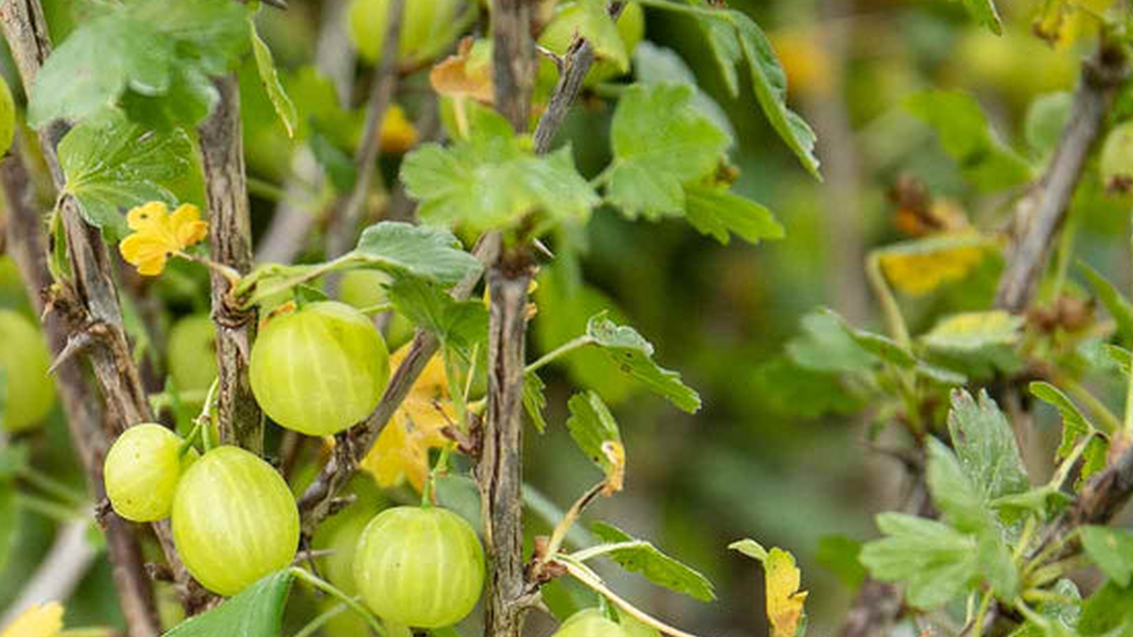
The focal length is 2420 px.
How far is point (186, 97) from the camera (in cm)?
35.9
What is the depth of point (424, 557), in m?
0.376
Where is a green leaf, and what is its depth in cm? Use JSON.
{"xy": [142, 50], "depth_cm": 34.8}
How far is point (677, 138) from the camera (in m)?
0.368
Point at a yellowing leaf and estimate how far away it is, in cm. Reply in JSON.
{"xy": [414, 430], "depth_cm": 40.7}
